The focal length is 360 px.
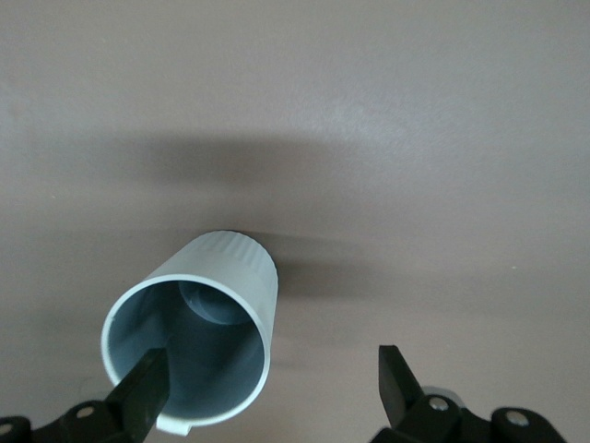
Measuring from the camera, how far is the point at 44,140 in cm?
24.5

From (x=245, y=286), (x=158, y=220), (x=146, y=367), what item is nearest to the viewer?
(x=146, y=367)

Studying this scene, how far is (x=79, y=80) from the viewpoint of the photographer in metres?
0.235

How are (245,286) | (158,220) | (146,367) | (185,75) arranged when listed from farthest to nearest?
(158,220) > (185,75) > (245,286) > (146,367)

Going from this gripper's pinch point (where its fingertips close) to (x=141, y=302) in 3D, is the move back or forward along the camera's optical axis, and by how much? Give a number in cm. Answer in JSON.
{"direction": "forward", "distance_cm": 3.5}

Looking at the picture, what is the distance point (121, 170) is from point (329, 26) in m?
0.170

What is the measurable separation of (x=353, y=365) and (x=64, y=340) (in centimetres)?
22.8

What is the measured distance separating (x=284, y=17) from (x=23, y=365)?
329mm

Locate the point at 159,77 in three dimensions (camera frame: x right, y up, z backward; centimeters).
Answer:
(-9.1, 9.6, -23.4)

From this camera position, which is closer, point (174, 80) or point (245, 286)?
point (245, 286)

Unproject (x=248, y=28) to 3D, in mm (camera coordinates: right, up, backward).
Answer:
(-31, 124, -226)

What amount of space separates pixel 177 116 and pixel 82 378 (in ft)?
0.733

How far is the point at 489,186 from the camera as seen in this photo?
0.244 metres

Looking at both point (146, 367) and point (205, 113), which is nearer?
point (146, 367)

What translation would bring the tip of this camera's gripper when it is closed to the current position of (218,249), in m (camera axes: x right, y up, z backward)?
(-0.036, 0.044, -0.047)

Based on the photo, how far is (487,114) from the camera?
234 mm

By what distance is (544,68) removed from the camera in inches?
8.92

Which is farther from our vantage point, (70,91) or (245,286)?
(70,91)

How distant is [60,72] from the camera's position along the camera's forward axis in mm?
235

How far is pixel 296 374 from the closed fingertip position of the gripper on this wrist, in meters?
0.131

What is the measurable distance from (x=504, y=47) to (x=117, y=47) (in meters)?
0.249

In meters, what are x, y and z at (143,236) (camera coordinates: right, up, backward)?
(-0.112, -0.010, -0.258)

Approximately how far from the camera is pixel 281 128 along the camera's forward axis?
9.42 inches

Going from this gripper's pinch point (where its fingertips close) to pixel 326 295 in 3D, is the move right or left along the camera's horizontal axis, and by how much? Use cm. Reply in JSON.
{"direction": "right", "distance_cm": 3.3}

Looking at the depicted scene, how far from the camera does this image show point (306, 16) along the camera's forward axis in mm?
224

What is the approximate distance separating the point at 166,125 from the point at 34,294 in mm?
168

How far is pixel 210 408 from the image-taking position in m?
0.181
